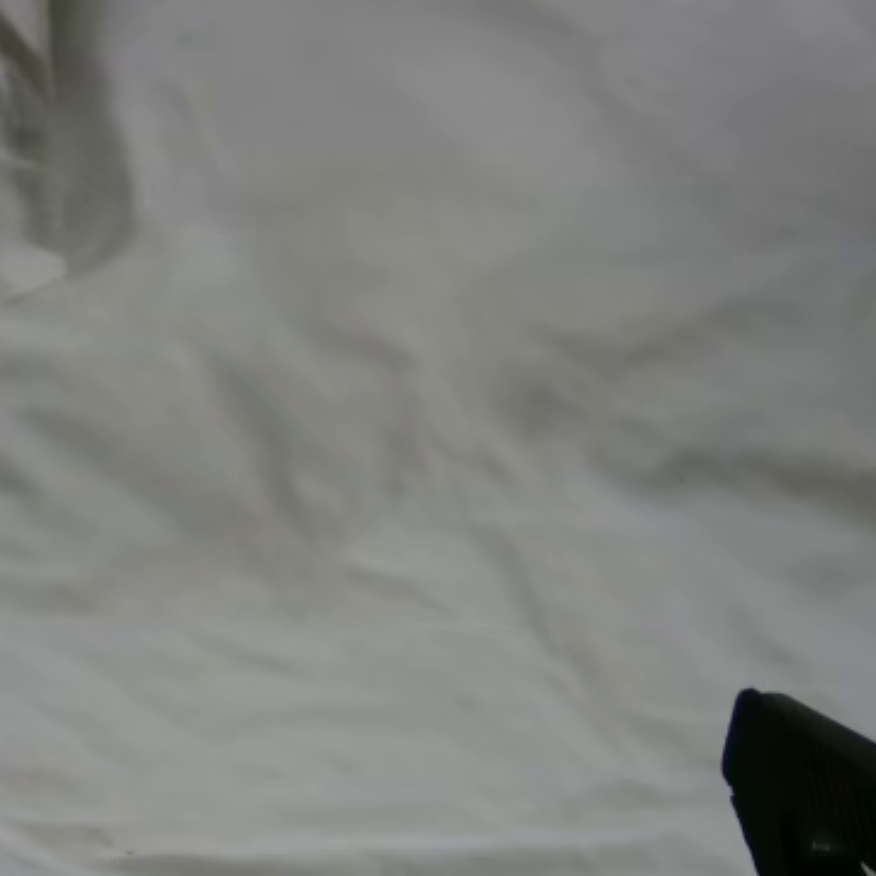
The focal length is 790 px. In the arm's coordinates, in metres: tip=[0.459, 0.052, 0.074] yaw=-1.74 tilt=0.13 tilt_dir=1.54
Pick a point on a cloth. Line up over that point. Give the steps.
Cloth: at (487, 378)
Where the gripper would land: (417, 433)
Offset right in the image: about 0.014 m
Offset up in the image: about 0.014 m
Image right, in the arm's axes = (cos(yaw), sin(yaw)) = (cos(-1.74), sin(-1.74)) = (-0.168, -0.986)
Image up, in the arm's axes = (-sin(yaw), cos(yaw)) = (0.986, -0.168)
Move = offset right * image right + offset up * image up = 0.014 * (-0.168, -0.986) + 0.014 * (0.986, -0.168) = (0.011, -0.016) m
New position = tip + move = (0.459, 0.052) + (0.011, -0.016) = (0.470, 0.036) m
Length of the move = sqrt(0.011^2 + (-0.016)^2) = 0.019 m
Lined up before the move (within 0.02 m)? 0.019 < 0.02, so yes
